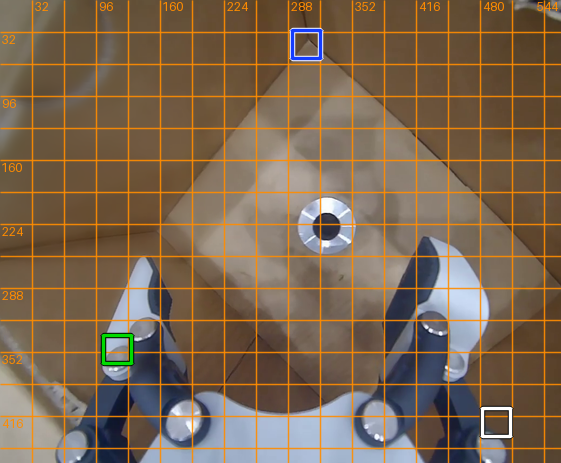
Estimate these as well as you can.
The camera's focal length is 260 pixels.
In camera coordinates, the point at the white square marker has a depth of 15 cm.
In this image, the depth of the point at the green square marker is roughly 8 cm.
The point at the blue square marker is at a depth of 20 cm.
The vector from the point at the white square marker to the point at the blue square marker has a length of 30 cm.
